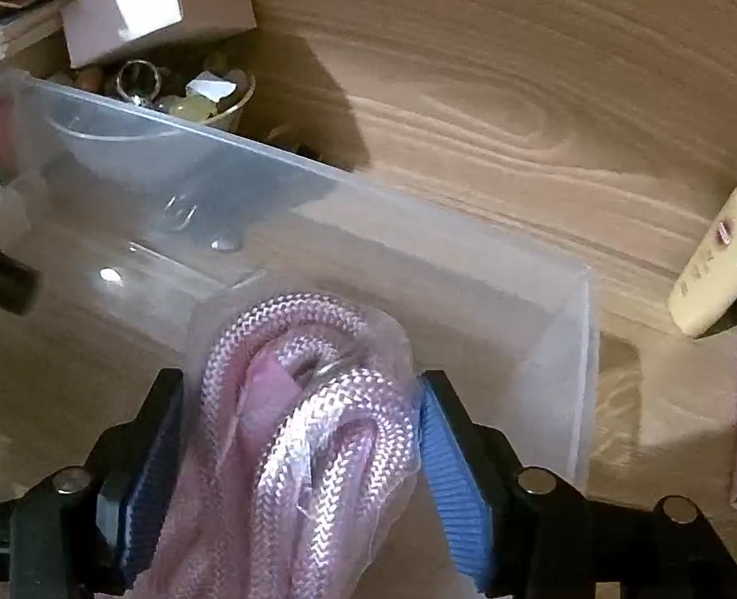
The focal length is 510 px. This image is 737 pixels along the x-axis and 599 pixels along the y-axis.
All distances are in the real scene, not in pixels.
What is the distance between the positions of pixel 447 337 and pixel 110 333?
0.134m

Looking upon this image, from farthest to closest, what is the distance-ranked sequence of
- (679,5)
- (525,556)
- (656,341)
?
(656,341)
(679,5)
(525,556)

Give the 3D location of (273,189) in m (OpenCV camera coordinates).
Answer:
(-0.033, -0.038, 0.173)

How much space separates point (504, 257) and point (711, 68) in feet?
0.546

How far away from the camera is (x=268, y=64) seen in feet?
0.837

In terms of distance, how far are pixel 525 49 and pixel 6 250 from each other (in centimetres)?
27.2

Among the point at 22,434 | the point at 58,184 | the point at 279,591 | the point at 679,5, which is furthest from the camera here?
the point at 58,184

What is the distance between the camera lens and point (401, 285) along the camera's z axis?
0.188 metres

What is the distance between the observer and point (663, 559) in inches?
2.49

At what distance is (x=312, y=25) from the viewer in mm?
235

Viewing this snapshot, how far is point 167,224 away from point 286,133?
0.096 metres

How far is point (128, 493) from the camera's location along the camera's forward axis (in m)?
0.072

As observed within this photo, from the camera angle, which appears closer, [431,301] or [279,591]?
[279,591]

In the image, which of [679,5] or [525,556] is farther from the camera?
[679,5]

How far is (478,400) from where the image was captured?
0.201 metres

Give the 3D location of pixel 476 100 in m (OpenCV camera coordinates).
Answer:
(0.058, -0.101, 0.244)

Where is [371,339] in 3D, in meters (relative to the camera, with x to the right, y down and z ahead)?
(0.001, 0.010, 0.124)

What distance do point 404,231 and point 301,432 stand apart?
3.22 inches

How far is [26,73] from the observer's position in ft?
0.560

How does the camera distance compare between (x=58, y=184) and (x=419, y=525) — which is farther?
(x=58, y=184)

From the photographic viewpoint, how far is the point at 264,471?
10.6cm

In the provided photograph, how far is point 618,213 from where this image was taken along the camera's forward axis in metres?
0.264

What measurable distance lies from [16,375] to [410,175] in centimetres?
22.5
